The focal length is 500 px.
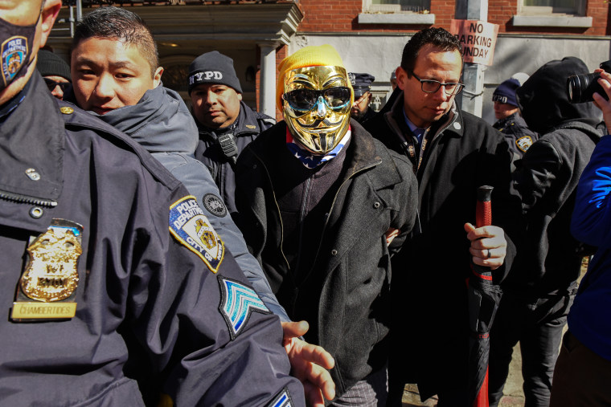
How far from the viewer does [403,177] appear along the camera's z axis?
221 centimetres

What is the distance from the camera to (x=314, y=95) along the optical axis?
2248 mm

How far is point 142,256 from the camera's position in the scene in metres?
1.00

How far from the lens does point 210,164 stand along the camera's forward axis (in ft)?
10.2

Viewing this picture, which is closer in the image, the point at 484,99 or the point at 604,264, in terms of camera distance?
the point at 604,264

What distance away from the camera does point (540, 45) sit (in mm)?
9070

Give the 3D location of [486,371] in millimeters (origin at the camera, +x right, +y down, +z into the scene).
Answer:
(854, 792, 2336)

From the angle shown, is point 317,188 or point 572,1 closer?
point 317,188

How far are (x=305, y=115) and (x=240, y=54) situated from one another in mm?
8538

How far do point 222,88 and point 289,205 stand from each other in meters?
1.53

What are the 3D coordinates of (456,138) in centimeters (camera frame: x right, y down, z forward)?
(76, -33, 249)

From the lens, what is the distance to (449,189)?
2.45 metres

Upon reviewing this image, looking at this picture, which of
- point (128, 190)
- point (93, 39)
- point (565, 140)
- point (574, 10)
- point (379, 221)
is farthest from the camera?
point (574, 10)

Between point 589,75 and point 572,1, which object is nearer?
point 589,75

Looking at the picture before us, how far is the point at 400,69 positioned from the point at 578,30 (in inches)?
320

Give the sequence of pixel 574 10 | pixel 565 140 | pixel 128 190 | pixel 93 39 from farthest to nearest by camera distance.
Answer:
1. pixel 574 10
2. pixel 565 140
3. pixel 93 39
4. pixel 128 190

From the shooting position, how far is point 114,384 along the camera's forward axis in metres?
0.97

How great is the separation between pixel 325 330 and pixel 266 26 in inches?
307

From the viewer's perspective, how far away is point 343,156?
7.48 feet

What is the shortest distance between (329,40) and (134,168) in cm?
893

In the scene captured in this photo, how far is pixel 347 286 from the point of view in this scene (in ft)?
6.76

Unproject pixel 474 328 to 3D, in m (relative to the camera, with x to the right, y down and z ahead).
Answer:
(0.78, 0.58, 2.29)

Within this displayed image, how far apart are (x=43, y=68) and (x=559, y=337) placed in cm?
398
